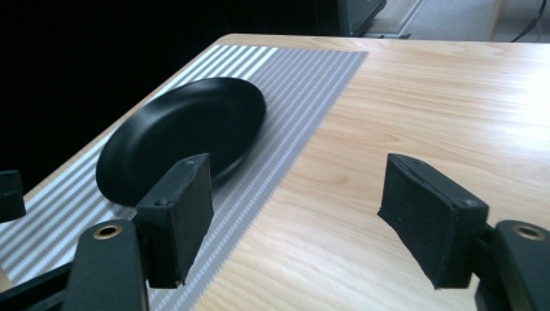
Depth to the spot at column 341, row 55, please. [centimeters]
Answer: I'd estimate 39.5 centimeters.
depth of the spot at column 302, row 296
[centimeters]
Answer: 19.8 centimeters from the camera.
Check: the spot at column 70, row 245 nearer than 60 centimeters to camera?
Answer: yes
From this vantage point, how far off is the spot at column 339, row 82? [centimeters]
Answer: It's roughly 35.5 centimeters from the lens.
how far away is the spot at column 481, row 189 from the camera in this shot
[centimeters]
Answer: Around 21.4 centimeters.
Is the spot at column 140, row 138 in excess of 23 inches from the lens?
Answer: no
